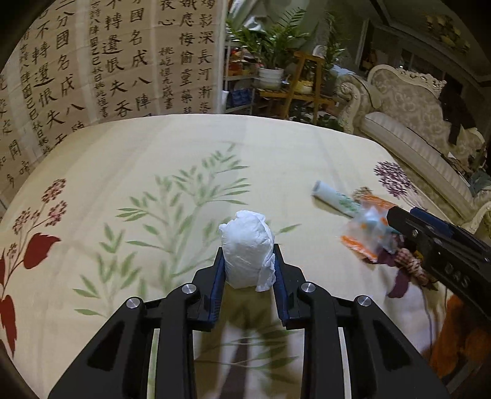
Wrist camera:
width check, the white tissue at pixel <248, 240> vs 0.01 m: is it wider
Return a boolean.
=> True
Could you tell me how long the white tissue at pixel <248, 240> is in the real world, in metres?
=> 0.047
